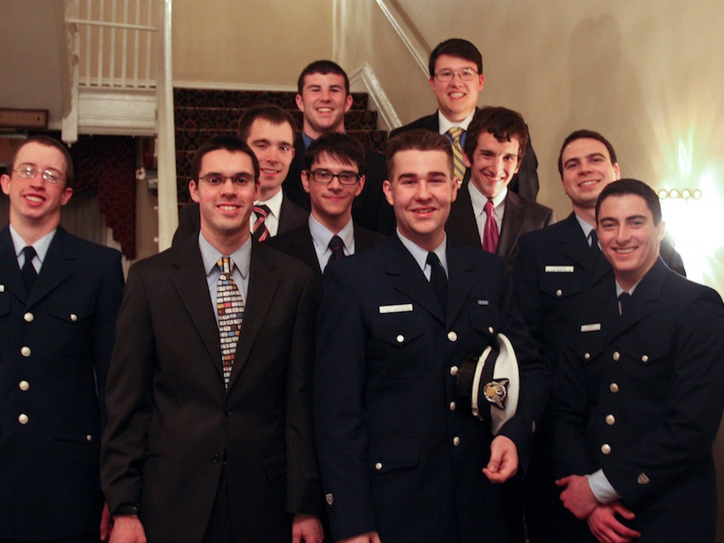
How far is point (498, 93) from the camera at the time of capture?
4827 millimetres

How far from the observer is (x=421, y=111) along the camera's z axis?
19.3 feet

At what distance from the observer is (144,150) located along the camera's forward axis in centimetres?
789

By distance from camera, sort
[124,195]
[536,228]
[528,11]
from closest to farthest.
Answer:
[536,228]
[528,11]
[124,195]

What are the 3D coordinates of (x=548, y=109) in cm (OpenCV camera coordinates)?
(95, -83, 420)

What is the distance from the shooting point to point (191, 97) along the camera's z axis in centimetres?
632

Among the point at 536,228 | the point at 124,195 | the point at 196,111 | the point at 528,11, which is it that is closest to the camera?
the point at 536,228

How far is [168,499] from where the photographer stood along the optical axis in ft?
6.27

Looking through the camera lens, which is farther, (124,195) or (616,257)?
(124,195)

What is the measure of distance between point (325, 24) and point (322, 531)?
7.37 metres

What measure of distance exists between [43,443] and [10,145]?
18.3 feet

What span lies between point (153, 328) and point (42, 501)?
23.7 inches

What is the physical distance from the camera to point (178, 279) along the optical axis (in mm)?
2026

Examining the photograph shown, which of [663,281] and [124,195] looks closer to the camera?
[663,281]

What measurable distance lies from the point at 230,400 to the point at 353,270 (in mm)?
446

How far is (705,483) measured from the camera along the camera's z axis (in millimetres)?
2052

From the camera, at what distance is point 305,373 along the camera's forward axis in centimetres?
205

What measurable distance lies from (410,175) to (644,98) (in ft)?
5.16

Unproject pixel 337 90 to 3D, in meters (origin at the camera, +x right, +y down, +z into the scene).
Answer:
(-0.10, -0.72, 3.26)

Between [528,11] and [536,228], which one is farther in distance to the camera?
[528,11]

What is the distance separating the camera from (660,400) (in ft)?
6.82

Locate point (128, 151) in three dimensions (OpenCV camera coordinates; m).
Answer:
(-2.31, -1.18, 8.04)

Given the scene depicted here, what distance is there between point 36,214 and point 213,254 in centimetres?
56
